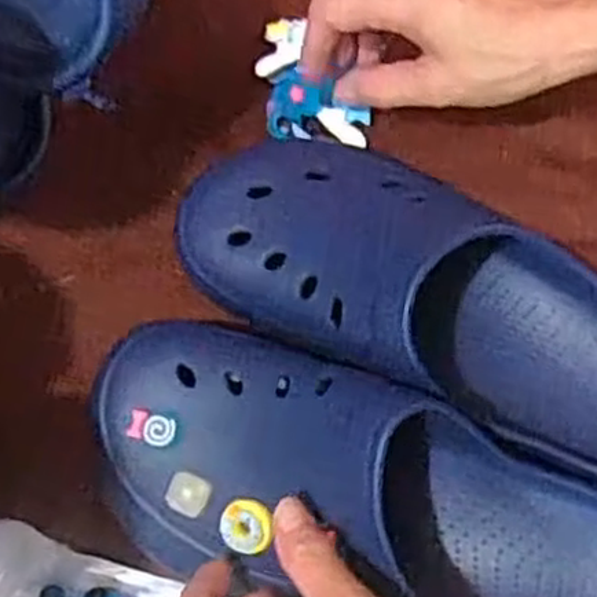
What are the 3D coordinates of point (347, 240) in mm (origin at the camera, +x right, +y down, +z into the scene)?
(23, -26, 429)

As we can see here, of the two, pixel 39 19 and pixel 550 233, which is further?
pixel 550 233

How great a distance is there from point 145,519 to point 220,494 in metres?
0.041

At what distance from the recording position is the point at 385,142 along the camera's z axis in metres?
0.503

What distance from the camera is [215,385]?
16.96 inches

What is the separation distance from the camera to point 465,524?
1.414 ft

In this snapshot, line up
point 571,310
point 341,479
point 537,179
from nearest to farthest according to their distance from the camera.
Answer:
point 341,479
point 571,310
point 537,179

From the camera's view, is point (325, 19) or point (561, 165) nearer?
point (325, 19)

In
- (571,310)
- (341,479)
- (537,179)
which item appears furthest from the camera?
(537,179)

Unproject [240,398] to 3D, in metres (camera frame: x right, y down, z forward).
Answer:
(-0.025, 0.044, 0.424)

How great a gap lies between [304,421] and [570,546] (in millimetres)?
137

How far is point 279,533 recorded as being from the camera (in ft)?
1.229

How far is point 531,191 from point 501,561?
0.192 metres

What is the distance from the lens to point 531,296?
1.470ft

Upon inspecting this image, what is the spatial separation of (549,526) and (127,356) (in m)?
0.210

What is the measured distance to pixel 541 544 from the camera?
0.421 metres

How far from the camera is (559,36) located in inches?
16.21

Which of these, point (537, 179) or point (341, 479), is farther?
point (537, 179)

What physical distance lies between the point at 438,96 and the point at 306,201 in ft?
0.264

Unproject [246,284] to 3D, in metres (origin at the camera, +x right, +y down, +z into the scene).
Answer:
(-0.023, -0.006, 0.446)

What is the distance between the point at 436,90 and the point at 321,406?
16.0 centimetres

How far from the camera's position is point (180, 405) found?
16.97 inches

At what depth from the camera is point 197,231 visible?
45.8 cm
